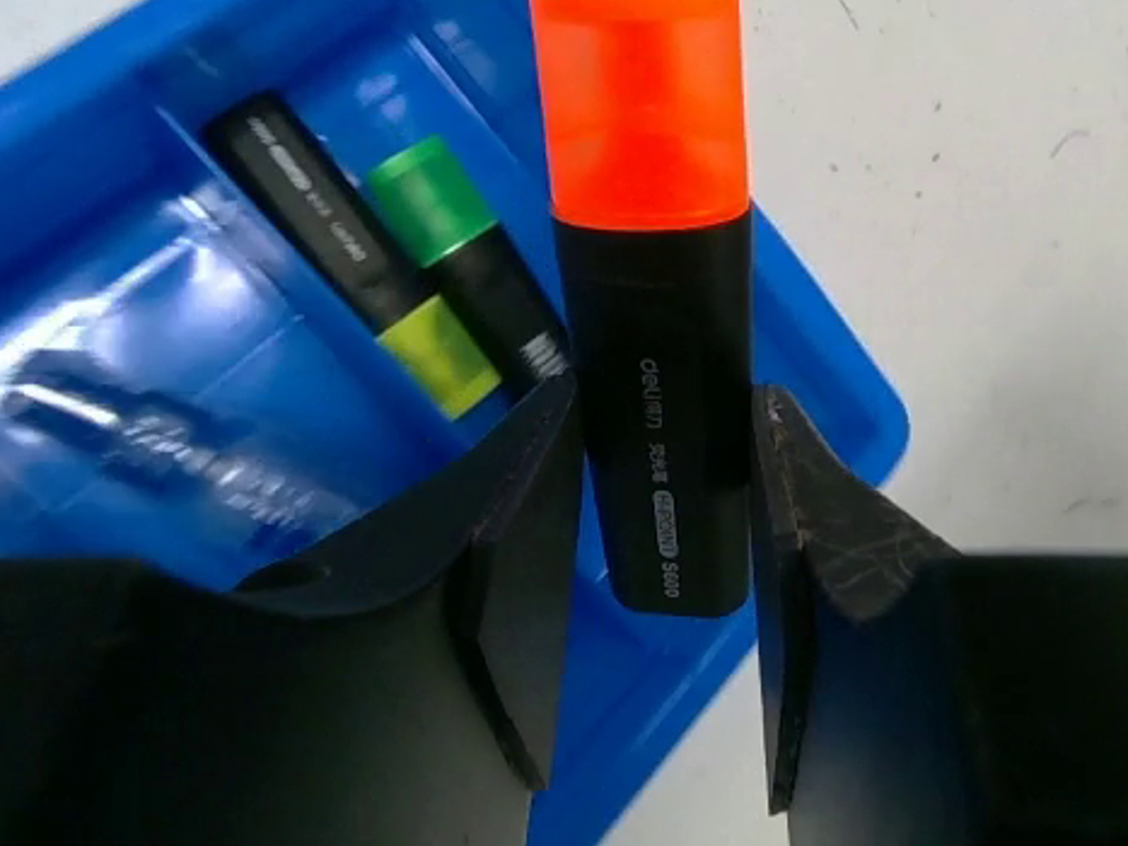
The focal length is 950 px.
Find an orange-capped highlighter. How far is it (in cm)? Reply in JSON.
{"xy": [636, 35], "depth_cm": 11.2}
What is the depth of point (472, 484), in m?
0.096
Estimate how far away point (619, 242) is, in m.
0.123
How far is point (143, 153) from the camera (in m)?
0.231
